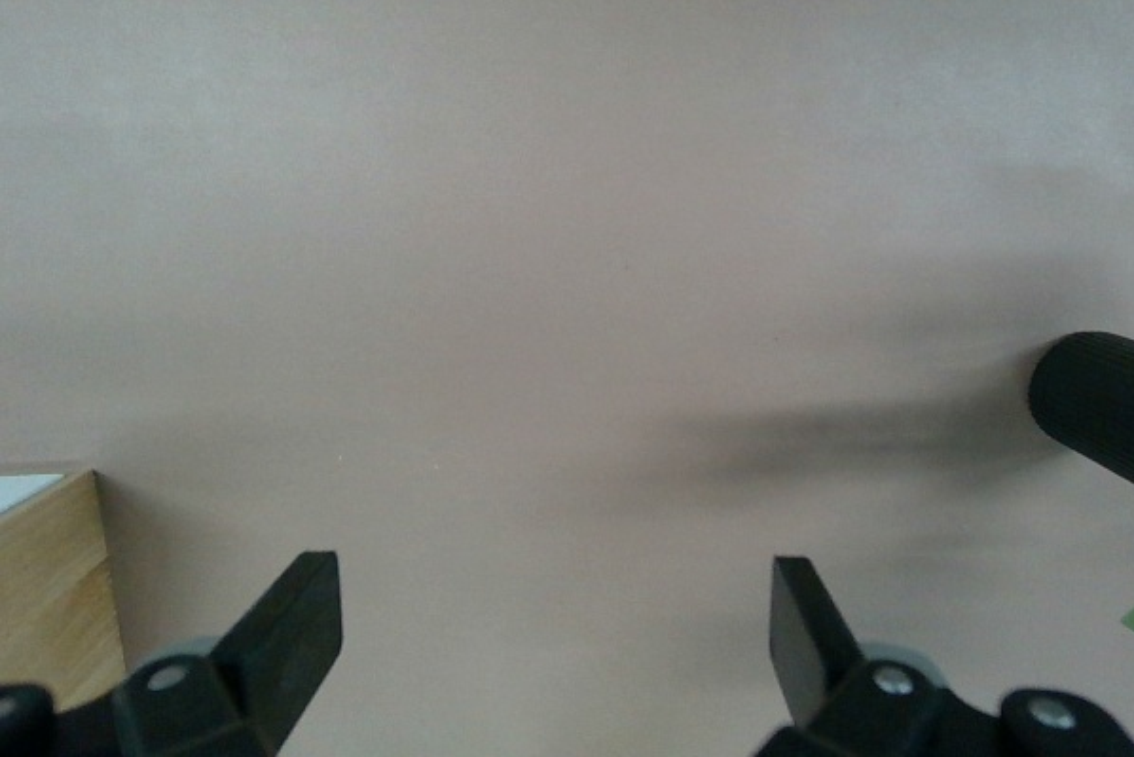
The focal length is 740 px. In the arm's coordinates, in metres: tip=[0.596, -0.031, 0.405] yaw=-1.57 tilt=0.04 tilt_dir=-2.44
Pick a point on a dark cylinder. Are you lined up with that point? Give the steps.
Dark cylinder: at (1114, 397)
Where the gripper would land: (578, 314)
Error right in the image ≈ 0.337 m
Error up in the image ≈ -0.047 m
Image right, in the arm's axes = (cos(yaw), sin(yaw)) = (cos(-1.57), sin(-1.57)) = (0.001, -1.000)
Image up, in the arm's axes = (-sin(yaw), cos(yaw)) = (1.000, 0.001)
Move = error right · image right + error up · image up = 0.337 · (0.001, -1.000) + (-0.047) · (1.000, 0.001) = (-0.047, -0.337) m
New position = tip + move = (0.596, -0.031) + (-0.047, -0.337) = (0.549, -0.368) m
Distance to move = √((-0.047)² + (-0.337)²) = 0.340 m
Lined up (within 0.02 m)? 0.340 ≥ 0.02, so no
